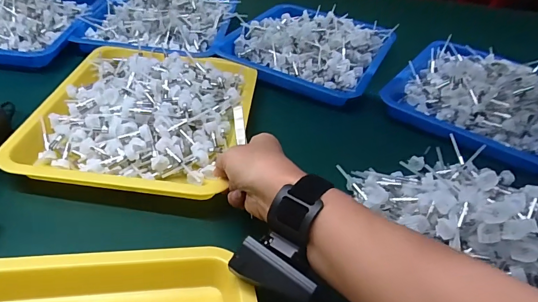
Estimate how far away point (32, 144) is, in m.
0.465
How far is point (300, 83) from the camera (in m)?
0.647
